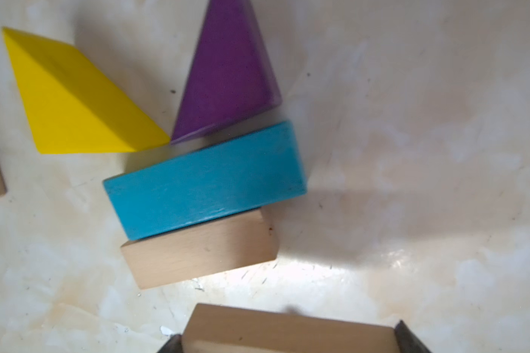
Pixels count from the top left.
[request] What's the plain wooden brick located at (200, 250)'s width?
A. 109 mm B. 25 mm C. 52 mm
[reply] B.
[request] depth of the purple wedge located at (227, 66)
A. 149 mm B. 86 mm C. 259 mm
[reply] B.
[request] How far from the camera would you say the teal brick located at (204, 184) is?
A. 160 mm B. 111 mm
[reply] B.
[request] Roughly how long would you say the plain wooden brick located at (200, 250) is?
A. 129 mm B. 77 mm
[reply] B.
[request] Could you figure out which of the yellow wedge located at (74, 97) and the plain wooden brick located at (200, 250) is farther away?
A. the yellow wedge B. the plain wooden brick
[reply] B.
